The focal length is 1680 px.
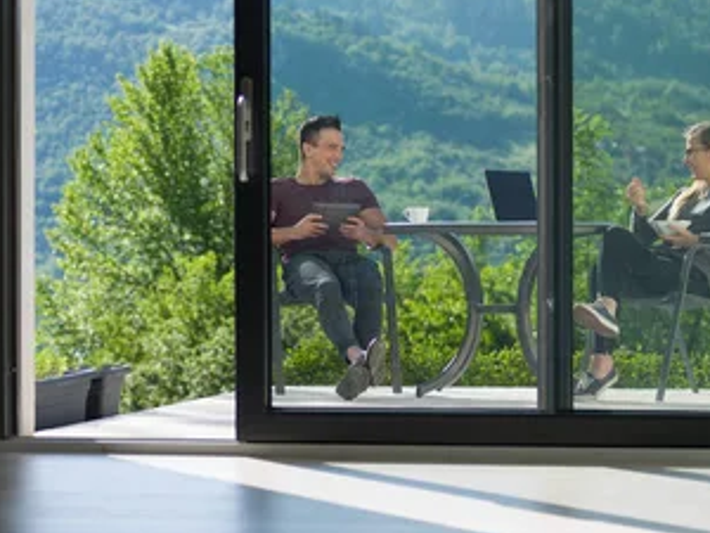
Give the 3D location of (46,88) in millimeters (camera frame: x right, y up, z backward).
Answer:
(-2052, 1179, -11123)

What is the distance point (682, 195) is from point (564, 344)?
0.63 meters

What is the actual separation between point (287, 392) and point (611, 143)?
135 centimetres

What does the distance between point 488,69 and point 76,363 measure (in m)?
4.82

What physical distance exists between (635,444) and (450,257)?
856mm

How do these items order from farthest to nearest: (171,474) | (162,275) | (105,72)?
(105,72)
(162,275)
(171,474)

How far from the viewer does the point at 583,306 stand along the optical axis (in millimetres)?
5525

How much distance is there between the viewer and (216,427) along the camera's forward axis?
6.19m

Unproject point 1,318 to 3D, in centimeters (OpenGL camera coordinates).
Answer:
(-119, -18, -567)

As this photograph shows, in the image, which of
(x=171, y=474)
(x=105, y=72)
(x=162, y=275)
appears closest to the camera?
(x=171, y=474)

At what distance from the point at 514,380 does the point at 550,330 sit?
0.66 feet

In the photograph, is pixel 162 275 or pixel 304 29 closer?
pixel 304 29

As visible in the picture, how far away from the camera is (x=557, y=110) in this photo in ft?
18.1

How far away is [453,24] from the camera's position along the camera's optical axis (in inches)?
220

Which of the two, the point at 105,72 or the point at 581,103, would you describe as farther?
the point at 105,72

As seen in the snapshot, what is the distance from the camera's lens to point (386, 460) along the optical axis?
5408 millimetres

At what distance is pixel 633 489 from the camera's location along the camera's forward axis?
4.77 m

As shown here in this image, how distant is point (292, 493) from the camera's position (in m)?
4.74

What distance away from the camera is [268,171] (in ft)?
18.4

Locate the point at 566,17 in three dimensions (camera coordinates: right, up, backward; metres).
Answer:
(0.70, 0.82, -5.51)

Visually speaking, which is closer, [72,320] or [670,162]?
[670,162]

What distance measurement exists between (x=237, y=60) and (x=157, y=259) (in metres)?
4.16

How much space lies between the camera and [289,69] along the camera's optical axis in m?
5.60
